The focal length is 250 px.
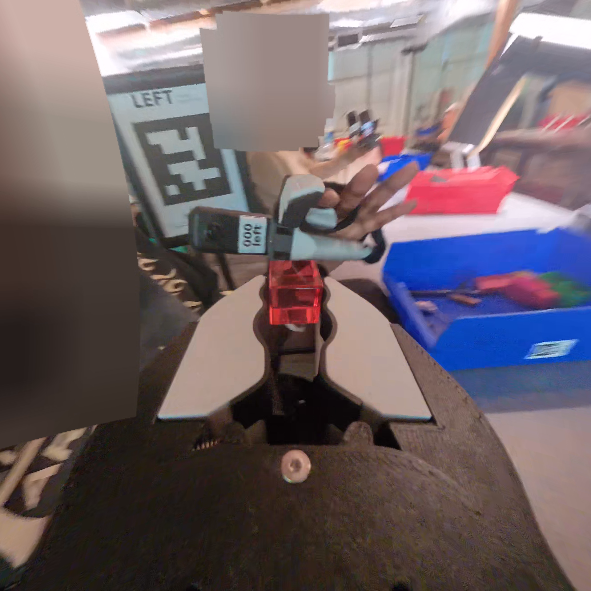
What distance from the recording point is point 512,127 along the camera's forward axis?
319.7cm

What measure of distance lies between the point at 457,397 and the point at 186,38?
6.053m

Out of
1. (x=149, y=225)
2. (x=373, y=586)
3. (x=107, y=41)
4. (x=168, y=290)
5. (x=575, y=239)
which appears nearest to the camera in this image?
(x=373, y=586)

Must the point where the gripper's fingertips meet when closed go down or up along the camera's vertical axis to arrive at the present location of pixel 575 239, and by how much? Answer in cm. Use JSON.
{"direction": "up", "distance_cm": 8.0}

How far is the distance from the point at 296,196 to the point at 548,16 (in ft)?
2.953

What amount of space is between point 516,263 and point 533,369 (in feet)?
0.729

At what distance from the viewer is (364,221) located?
232 millimetres

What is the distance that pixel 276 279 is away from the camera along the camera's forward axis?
0.393 feet

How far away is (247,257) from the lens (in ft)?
7.883

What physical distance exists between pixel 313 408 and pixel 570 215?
90.5cm

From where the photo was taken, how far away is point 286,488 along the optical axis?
0.047 m

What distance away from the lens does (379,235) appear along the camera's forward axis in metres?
0.254

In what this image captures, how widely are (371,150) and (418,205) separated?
301 mm

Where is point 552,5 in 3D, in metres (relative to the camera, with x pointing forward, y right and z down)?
(0.545, 0.566, -0.638)

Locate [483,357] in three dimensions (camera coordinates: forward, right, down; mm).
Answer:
(309, 234, 77)

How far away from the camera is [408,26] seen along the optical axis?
4.538 metres

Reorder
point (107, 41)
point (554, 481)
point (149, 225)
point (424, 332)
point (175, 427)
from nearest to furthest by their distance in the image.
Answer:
point (175, 427) < point (554, 481) < point (424, 332) < point (149, 225) < point (107, 41)

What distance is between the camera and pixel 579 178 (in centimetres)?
202.4

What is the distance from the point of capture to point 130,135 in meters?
0.472

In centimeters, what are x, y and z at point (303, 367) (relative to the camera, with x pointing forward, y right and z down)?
(44.9, 1.4, 13.0)

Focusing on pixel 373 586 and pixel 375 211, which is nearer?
pixel 373 586

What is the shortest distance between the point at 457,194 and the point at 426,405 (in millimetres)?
945

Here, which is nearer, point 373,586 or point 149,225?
point 373,586

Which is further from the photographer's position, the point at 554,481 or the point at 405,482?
the point at 554,481

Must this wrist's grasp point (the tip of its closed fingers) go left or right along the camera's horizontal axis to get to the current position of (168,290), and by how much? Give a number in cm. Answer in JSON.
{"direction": "left", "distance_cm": 17.7}

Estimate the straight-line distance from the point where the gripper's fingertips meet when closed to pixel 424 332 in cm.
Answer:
24.8

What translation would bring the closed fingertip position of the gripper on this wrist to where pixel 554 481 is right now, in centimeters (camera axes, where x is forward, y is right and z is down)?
(7.8, 23.2, 17.5)
